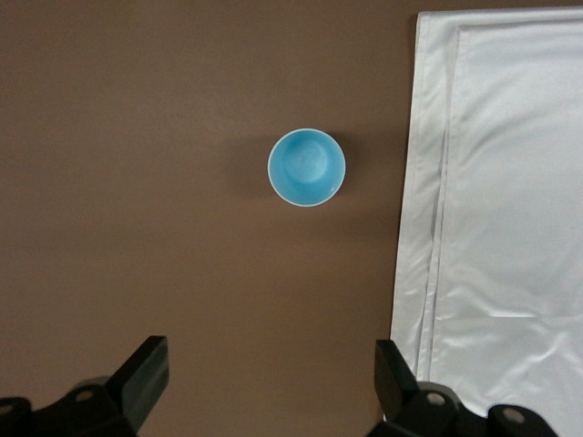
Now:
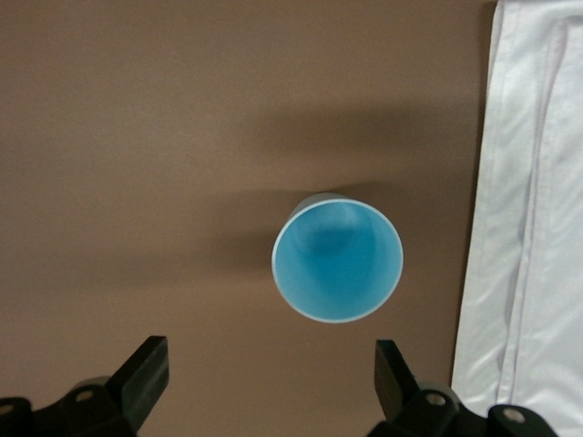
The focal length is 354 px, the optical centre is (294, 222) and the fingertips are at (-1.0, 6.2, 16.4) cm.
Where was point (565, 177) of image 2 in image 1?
[467, 131]
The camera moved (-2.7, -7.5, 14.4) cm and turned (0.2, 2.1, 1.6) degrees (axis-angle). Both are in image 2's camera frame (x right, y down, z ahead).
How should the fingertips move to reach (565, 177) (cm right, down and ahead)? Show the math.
Same point in image 1: (467, 131)
Lens distortion: small
Corrected for the turn = (467, 131) rotated by (-0.2, -2.1, -1.6) degrees = (449, 129)
Shift in x = 449 - 565 = -116 px
Pixels from centre = 449 - 294 = 155 px
Depth = (focal length * move right - pixels from centre * move ahead) / shift = (354 * (-2.7) - 155 * 14.4) / (-116) = (-955.8 - 2232) / (-116) = -3187.8 / (-116) = 27.5 cm
Right of the camera ≈ 21.3 cm
Down from the camera ≈ -3.5 cm
Offset = (right, down, depth) - fingertips = (21.3, -3.5, 27.5) - (-1.0, 6.2, 16.4) = (22.3, -9.7, 11.1) cm
If I closed now, would that point be between the fingertips? no
